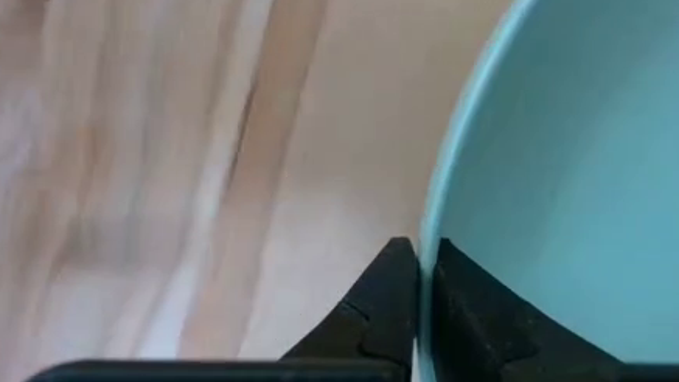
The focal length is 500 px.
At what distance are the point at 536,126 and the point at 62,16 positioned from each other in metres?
0.108

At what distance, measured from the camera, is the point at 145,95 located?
0.118 meters

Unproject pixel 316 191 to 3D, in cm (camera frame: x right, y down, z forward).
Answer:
(-0.6, 0.0, 13.3)

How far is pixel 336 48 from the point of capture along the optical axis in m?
0.121

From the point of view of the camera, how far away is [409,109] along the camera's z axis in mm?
129

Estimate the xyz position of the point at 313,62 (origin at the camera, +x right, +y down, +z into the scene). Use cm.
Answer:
(-0.6, -3.1, 12.1)

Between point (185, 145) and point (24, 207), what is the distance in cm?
3.9

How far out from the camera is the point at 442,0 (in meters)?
0.121

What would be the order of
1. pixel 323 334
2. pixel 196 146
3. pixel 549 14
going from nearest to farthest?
1. pixel 323 334
2. pixel 549 14
3. pixel 196 146

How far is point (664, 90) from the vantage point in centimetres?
12.2

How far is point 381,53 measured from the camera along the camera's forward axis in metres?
0.123

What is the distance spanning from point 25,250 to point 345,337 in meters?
0.098

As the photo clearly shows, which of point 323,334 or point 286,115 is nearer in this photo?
point 323,334

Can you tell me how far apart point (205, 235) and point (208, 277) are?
0.012m

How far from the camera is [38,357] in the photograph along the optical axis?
136 millimetres

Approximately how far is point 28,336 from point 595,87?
6.08 inches

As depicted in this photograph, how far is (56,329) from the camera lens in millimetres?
134

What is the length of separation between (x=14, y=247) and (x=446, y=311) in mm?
104

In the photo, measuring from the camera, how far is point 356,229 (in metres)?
0.138

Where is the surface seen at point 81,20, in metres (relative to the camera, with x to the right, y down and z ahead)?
(-0.055, -0.037, 0.111)

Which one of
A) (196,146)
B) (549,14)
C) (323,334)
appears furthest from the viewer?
(196,146)

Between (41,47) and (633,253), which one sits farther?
(633,253)
